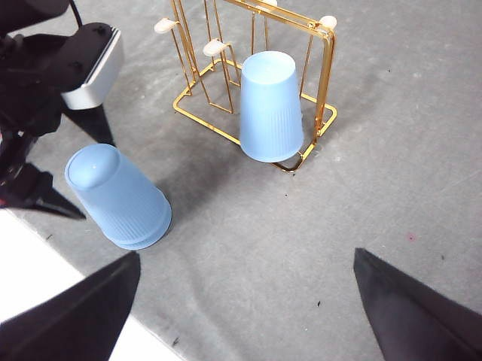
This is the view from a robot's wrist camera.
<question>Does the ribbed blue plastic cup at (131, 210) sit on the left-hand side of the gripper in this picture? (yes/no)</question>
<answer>Yes</answer>
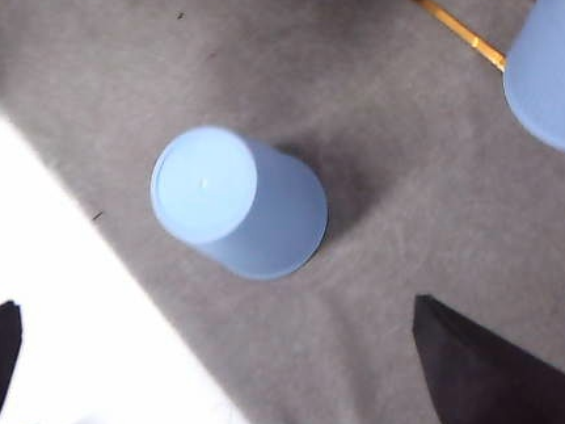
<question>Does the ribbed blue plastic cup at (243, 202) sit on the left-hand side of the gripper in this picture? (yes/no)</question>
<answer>No</answer>
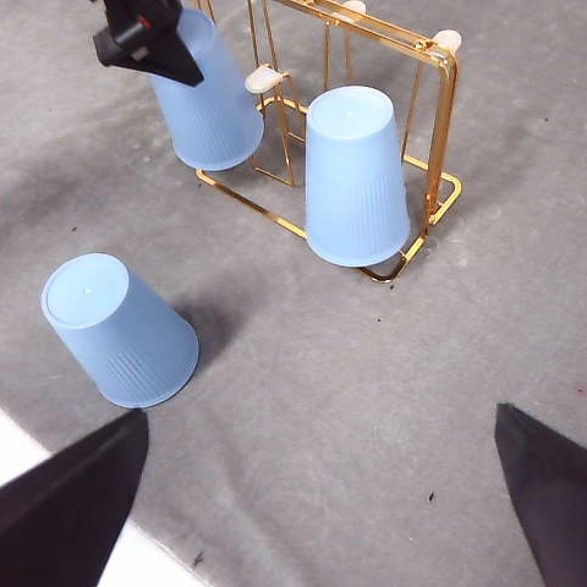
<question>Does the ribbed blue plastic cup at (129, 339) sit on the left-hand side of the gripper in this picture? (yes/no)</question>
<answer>Yes</answer>
